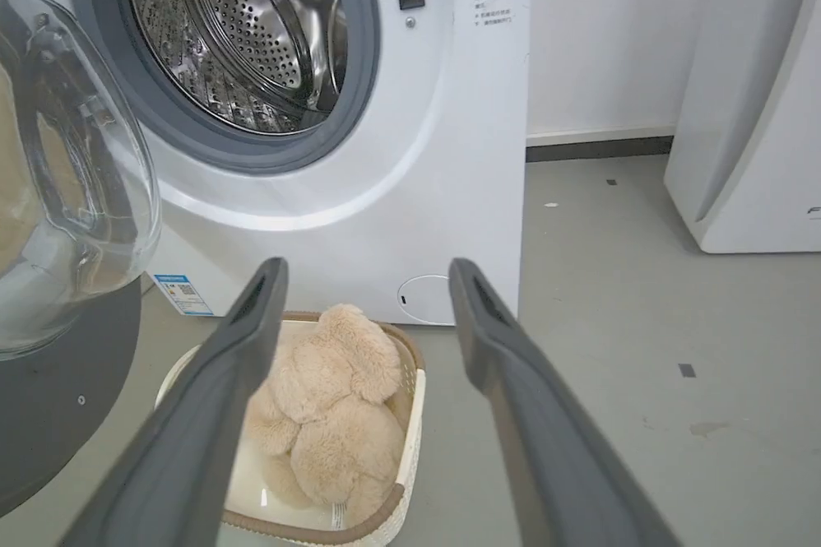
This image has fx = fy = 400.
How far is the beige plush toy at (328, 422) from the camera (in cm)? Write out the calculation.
Physical size: about 23.9 cm
Edge pixels: (298, 505), (367, 318)
Size in pixels = sqrt((367 - 298)^2 + (505 - 318)^2) = 199 px
Distance = focal length * physical size / size in pixels = 400 * 23.9 / 199 = 48.0 cm
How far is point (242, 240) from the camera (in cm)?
59.3
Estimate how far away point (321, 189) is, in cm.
52.1
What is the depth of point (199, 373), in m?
0.075
